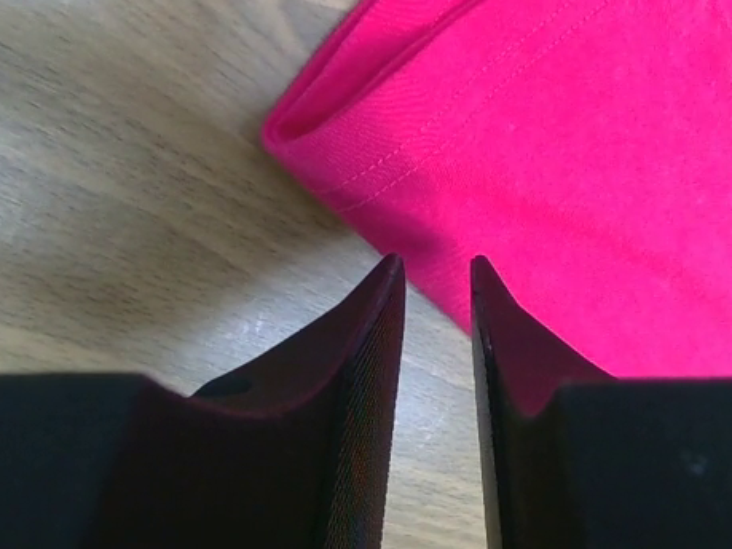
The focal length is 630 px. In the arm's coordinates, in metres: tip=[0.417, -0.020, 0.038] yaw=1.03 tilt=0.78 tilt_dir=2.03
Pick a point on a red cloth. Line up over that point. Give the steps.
Red cloth: pixel (664, 88)
Where the gripper would land: (404, 249)
Gap right in the image ≈ 0.087 m
Gap up in the image ≈ 0.039 m
Image right, in the arm's axes = (cos(yaw), sin(yaw)) = (cos(1.03), sin(1.03)) = (0.515, 0.857)
Image up, in the arm's axes = (-sin(yaw), cos(yaw)) = (-0.857, 0.515)
Move = gap right × image right + gap up × image up = 0.087 × (0.515, 0.857) + 0.039 × (-0.857, 0.515) = (0.011, 0.095) m
New position = tip + move = (0.417, -0.020) + (0.011, 0.095) = (0.428, 0.075) m
Length of the move = √(0.011² + 0.095²) = 0.096 m
Lined up before moving (within 0.02 m)? 0.096 ≥ 0.02, so no
